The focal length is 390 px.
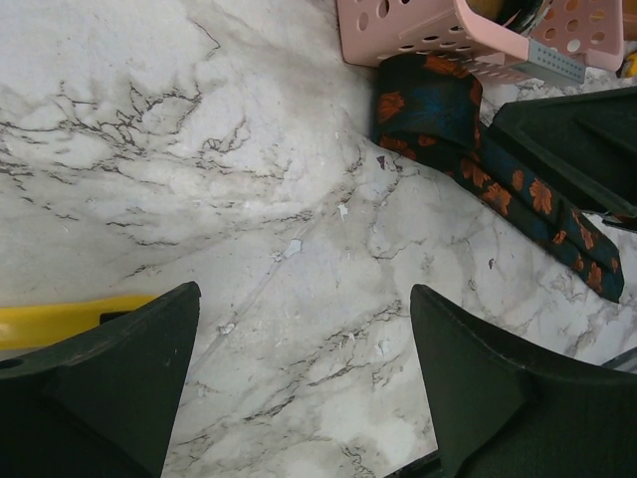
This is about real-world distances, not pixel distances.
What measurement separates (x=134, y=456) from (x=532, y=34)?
15.28 inches

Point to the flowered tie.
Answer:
[448, 119]

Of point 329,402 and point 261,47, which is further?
point 329,402

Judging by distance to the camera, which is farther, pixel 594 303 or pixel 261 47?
pixel 594 303

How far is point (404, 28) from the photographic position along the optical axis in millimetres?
194

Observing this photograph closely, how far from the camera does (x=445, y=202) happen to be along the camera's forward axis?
293 mm

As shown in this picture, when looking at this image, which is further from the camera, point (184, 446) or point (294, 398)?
point (294, 398)

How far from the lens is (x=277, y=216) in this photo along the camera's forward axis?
0.672 feet

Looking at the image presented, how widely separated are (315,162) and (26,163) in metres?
0.13

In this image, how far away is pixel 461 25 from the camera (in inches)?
6.52

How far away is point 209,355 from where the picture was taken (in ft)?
0.60

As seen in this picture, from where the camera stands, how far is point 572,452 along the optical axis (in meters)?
0.06

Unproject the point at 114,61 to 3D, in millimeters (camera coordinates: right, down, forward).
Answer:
(-84, -74, 157)

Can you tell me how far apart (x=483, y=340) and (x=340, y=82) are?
7.26 inches

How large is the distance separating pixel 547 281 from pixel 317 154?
0.31 metres

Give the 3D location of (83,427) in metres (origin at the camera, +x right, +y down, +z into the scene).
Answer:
(-0.047, 0.037, 0.077)

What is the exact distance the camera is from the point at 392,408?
0.26 meters

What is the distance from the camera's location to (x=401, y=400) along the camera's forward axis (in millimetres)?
267
